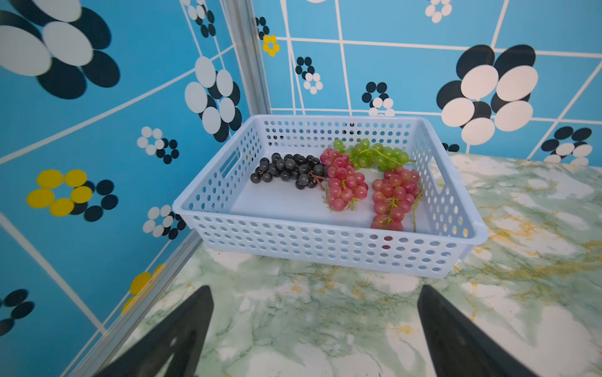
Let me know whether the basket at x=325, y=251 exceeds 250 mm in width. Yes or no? Yes
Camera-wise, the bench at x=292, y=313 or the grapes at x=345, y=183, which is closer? The bench is the nearer one.
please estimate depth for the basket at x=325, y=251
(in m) It's about 0.248 m away.
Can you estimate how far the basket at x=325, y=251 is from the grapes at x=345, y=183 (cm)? 12.0 cm or so.
